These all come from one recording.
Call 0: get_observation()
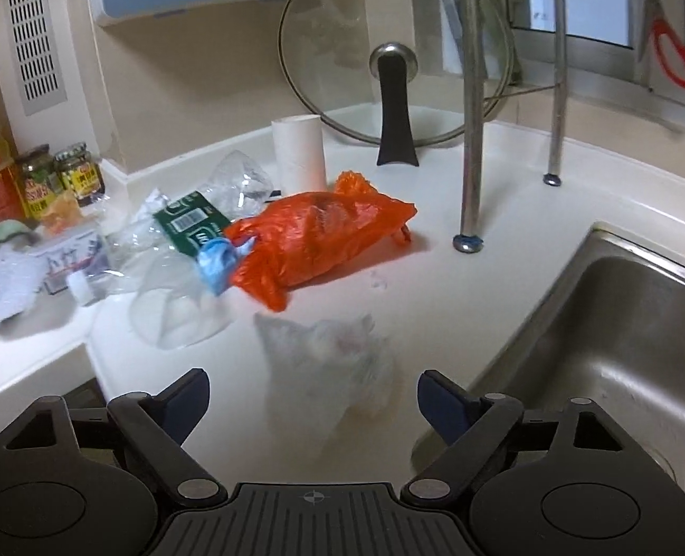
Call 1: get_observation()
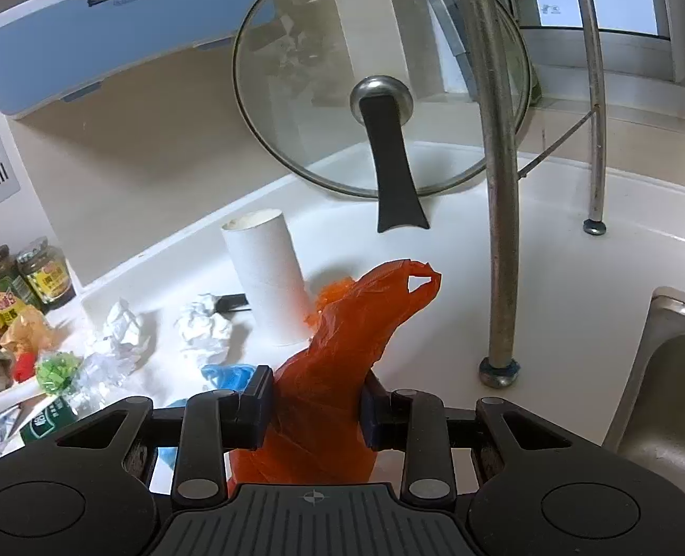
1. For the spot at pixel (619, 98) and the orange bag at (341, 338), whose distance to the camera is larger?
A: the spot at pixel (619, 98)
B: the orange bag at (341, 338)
A
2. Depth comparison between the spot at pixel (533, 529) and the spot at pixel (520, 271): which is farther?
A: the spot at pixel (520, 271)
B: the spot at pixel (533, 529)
A
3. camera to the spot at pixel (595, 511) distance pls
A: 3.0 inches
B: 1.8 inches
B
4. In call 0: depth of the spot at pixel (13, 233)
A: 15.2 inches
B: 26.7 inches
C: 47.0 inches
A
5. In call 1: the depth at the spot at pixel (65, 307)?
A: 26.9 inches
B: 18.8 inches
B
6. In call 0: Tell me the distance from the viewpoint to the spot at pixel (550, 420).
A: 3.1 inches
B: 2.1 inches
A
